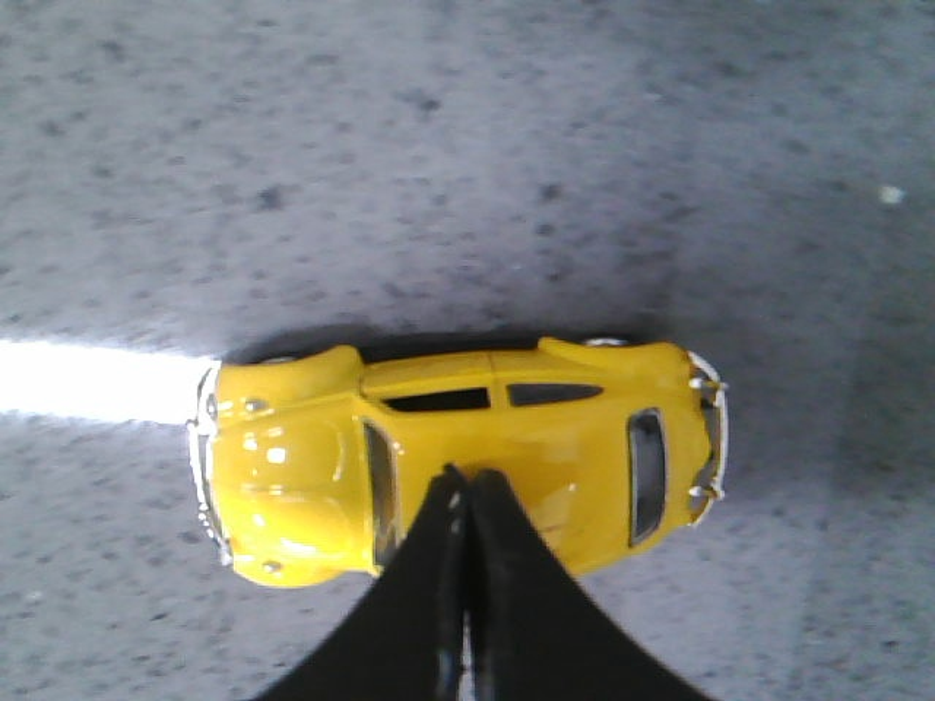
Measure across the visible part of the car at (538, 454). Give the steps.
Actual size ≈ 10.8 cm
Endpoints: (194, 471), (726, 446)
Size in pixels = √((726 - 194)² + (471 - 446)²) = 533 px
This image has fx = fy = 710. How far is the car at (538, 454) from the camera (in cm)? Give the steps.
Depth = focal length × actual size / size in pixels = 710 × 10.8 / 533 = 14.4 cm
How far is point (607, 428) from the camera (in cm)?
13.4
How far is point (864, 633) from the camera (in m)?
0.179
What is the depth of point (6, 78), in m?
0.145
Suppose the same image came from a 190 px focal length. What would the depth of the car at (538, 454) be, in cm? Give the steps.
Depth = focal length × actual size / size in pixels = 190 × 10.8 / 533 = 3.8 cm
